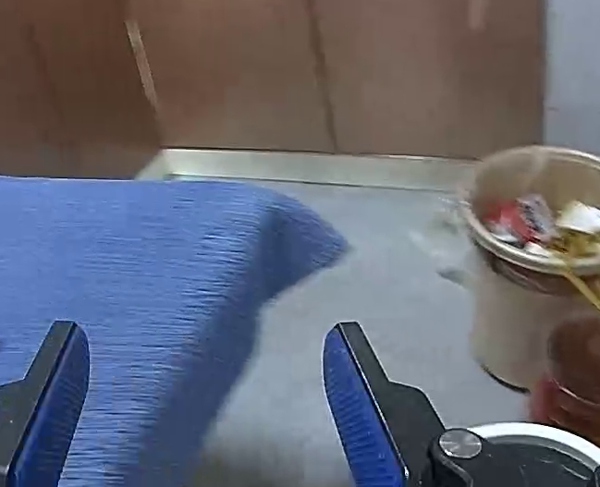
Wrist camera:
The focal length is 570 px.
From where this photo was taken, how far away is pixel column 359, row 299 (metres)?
Approx. 1.04 m
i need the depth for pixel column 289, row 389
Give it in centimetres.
Approx. 89 cm
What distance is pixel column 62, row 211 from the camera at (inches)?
Approx. 20 in
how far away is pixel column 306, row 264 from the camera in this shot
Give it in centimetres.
Approx. 50 cm
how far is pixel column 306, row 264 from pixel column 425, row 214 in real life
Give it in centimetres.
Approx. 76 cm
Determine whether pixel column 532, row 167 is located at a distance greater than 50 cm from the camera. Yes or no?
Yes
